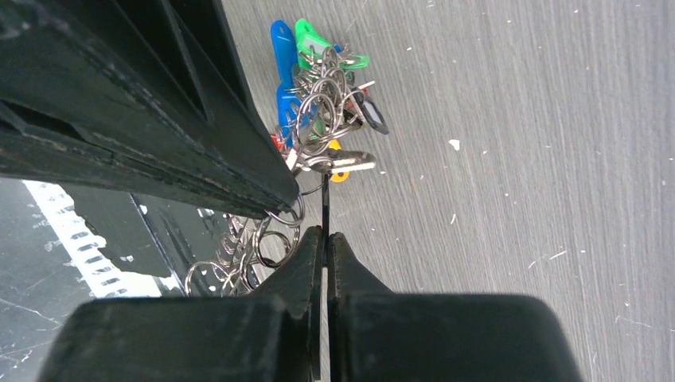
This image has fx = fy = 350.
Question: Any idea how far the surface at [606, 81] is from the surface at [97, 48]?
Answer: ~355 mm

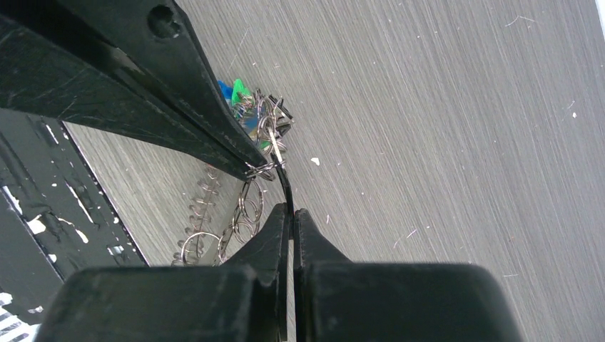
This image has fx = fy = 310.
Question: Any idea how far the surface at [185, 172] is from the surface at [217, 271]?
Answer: ~273 mm

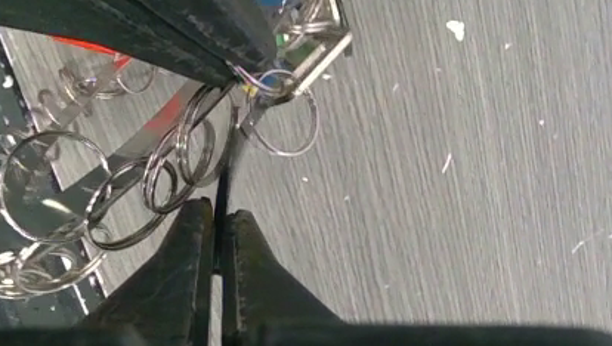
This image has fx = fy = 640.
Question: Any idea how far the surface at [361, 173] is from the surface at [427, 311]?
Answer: ~91 mm

